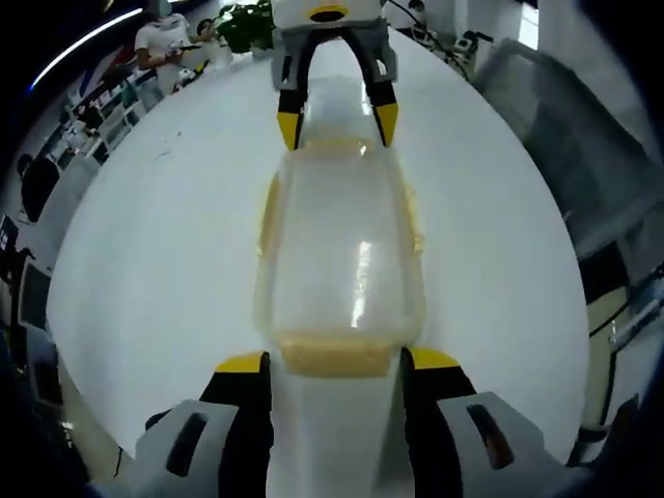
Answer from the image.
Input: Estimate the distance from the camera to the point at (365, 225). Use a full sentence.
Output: The point at (365, 225) appears at a camera distance of 0.165 m.
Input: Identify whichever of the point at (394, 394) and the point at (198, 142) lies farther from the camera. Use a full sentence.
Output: In this photo, of the point at (394, 394) and the point at (198, 142), the more distant one is the point at (198, 142).
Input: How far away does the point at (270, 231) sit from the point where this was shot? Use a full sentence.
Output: The z-distance from the camera to the point at (270, 231) is 0.170 m.
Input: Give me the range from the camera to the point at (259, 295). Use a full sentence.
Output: The range from the camera to the point at (259, 295) is 0.148 m.
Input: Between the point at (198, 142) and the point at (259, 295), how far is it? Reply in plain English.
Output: Straight-line distance, the point at (259, 295) to the point at (198, 142): 0.284 m.
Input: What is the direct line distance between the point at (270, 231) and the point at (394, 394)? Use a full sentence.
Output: Between the point at (270, 231) and the point at (394, 394), the distance is 0.148 m.
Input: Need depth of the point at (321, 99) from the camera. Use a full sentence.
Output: The point at (321, 99) has a depth from the camera of 0.278 m.
